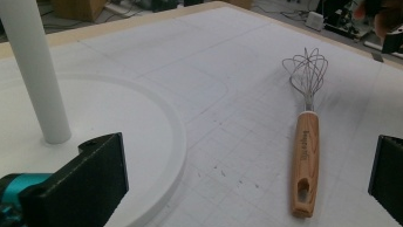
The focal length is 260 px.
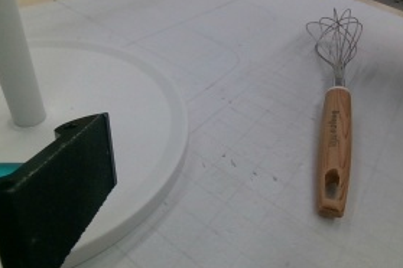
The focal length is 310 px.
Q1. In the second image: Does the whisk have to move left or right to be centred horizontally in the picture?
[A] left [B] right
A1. A

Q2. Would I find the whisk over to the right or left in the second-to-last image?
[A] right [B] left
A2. A

